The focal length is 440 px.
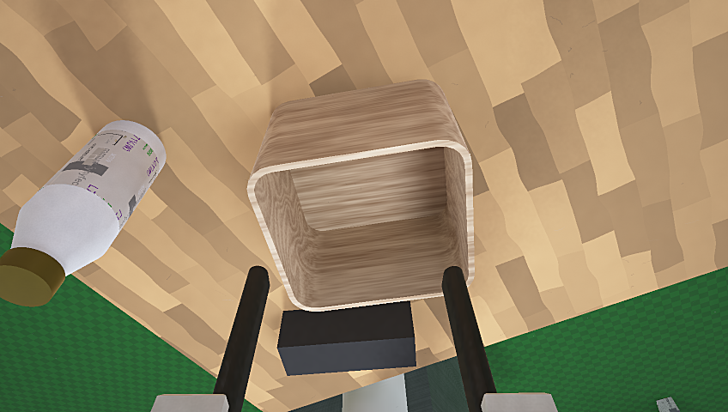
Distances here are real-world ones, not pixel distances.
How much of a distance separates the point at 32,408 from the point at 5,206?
2353 millimetres

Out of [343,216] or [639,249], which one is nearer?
[343,216]

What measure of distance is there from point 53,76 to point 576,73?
35.7 cm

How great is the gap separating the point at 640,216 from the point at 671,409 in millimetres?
2295

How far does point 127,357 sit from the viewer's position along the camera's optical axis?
184.9 cm

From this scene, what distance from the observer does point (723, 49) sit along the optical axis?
0.956 feet

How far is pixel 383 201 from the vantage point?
35.8 centimetres

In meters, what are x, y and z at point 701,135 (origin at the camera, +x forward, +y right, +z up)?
(0.330, 0.256, 0.054)

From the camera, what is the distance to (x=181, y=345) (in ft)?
1.555

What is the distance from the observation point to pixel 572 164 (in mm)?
344

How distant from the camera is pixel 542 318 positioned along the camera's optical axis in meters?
0.456

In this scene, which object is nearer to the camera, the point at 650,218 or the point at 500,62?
the point at 500,62

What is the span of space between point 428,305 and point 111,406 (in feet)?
7.362

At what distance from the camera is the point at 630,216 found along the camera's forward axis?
376 mm

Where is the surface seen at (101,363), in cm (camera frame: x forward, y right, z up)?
(187.2, -112.8, -67.8)

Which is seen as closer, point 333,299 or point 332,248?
point 333,299

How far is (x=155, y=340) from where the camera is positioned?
1782 millimetres
